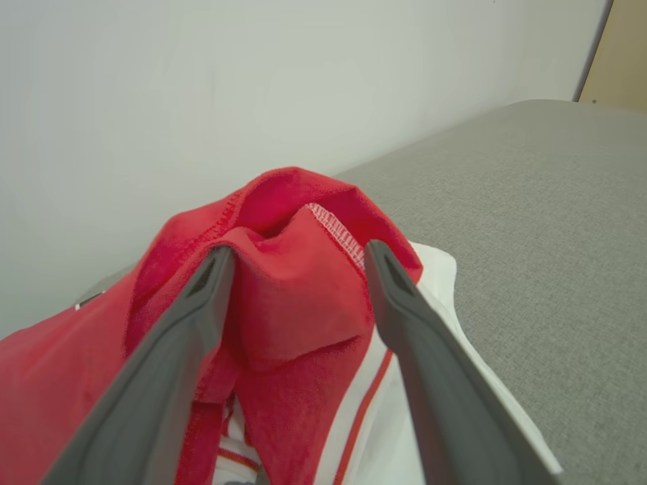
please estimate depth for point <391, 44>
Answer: roughly 469 millimeters
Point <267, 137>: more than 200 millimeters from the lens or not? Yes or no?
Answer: yes
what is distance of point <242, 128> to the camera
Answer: roughly 392 millimeters
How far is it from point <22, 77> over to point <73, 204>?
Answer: roughly 123 millimeters
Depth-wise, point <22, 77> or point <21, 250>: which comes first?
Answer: point <22, 77>
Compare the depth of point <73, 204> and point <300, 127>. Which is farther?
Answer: point <300, 127>
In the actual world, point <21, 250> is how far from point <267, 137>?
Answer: roughly 300 millimeters
